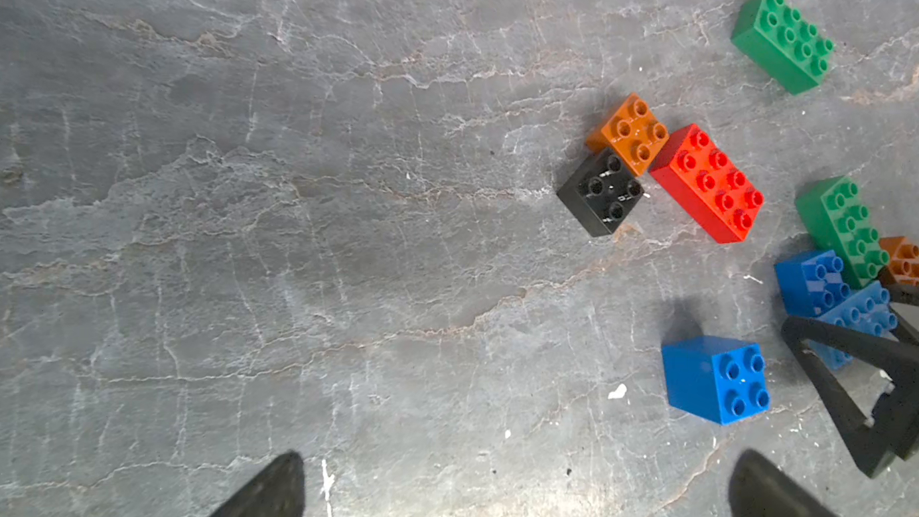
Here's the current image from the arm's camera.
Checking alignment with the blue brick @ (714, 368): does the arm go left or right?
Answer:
Should be right.
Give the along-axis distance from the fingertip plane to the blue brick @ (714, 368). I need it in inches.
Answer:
4.0 inches more.
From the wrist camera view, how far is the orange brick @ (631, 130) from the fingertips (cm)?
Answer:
The gap is 18.2 centimetres.
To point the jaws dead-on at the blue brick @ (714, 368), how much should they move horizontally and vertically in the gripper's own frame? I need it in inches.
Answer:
Shift 3.9 inches right and 2.8 inches down.
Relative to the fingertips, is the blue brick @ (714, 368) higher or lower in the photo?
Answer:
In the photo, the blue brick @ (714, 368) appears higher than the fingertips.
